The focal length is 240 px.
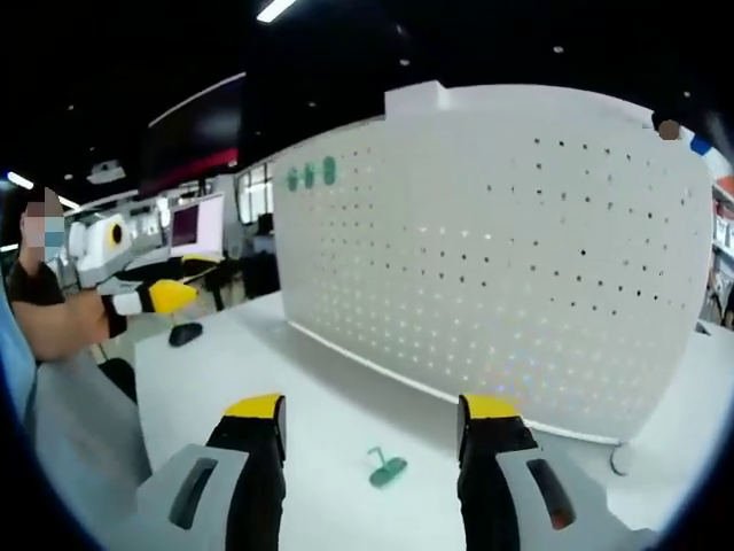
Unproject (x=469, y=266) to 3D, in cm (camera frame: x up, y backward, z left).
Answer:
(1.8, -24.8, -10.6)

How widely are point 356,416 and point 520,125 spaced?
38.8cm

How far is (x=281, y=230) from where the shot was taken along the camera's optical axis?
465 mm

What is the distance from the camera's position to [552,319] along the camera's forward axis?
0.199 metres

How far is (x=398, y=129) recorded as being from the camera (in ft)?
0.826

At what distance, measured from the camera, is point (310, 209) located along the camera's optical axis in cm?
39.1

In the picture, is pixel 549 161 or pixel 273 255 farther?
pixel 273 255

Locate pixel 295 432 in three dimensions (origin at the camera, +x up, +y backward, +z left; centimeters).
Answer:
(-18.7, -25.6, 9.6)

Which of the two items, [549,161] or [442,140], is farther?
[442,140]

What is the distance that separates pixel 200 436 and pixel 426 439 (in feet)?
0.970

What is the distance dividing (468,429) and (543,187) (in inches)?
8.59

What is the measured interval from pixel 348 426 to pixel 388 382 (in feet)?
0.336

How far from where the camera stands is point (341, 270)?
0.379 m

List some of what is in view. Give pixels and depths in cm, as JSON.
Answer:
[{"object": "loose green hook", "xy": [387, 467], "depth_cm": 20.4}, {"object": "table", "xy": [321, 390], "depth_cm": 33.6}]

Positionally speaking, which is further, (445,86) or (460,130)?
(445,86)

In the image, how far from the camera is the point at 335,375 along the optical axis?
1.221 feet

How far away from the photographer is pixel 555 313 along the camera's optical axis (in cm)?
19.5

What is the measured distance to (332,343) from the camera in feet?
1.479
